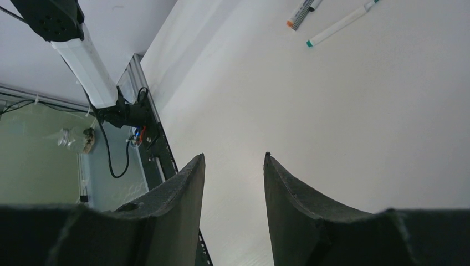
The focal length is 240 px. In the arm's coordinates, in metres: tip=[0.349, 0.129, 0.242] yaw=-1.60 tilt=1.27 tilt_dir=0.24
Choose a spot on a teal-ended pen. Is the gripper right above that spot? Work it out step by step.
Teal-ended pen: pixel (359, 12)
Where the gripper would land: (345, 181)
Error right in the picture ≈ 0.051 m
Error up in the picture ≈ 0.241 m
Picture right, in the arm's axes = (cos(yaw), sin(yaw)) = (cos(-1.60), sin(-1.60)) = (-0.029, -1.000)
Picture up, in the arm's axes = (-sin(yaw), cos(yaw)) = (1.000, -0.029)
Move = error right × picture right + error up × picture up = 0.051 × (-0.029, -1.000) + 0.241 × (1.000, -0.029) = (0.240, -0.058) m
New position = tip + move = (0.349, 0.129) + (0.240, -0.058) = (0.589, 0.071) m
Length of the move = √(0.240² + (-0.058)²) = 0.247 m
Lined up (within 0.02 m)? 0.247 ≥ 0.02, so no
